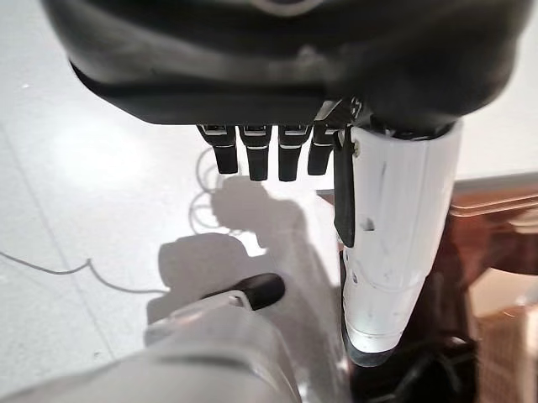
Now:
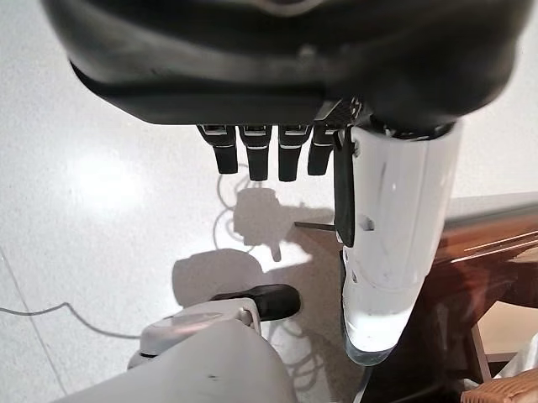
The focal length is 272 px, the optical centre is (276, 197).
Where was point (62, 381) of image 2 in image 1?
[98, 324]
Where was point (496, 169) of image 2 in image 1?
[495, 151]
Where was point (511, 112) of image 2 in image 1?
[514, 99]
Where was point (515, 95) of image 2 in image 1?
[519, 84]
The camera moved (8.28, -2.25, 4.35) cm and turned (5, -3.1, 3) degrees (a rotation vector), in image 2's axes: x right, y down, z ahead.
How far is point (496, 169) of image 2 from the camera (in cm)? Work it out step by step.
Match in image 1: (495, 151)
Lens distortion: small
Without the rotation = (495, 151) rotated by (-5, 3.1, -3) degrees = (515, 161)
Disparity in x = 515 - 496 = 19 px
Pixels from centre = 515 - 276 = 239 px
Depth = (focal length × move right - pixels from centre × move ahead) / disparity = (272 × 8.28 - 239 × 4.35) / 19 = (2252.16 - 1039.65) / 19 = 1212.51 / 19 = 63.8 cm
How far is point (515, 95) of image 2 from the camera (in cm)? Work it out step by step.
Match in image 1: (519, 84)
Lens distortion: small
Without the rotation = (519, 84) rotated by (-5, 3.1, -3) degrees = (532, 93)
Disparity in x = 532 - 515 = 17 px
Pixels from centre = 532 - 276 = 256 px
Depth = (focal length × move right - pixels from centre × move ahead) / disparity = (272 × 8.28 - 256 × 4.35) / 17 = (2252.16 - 1113.6) / 17 = 1138.56 / 17 = 67.0 cm
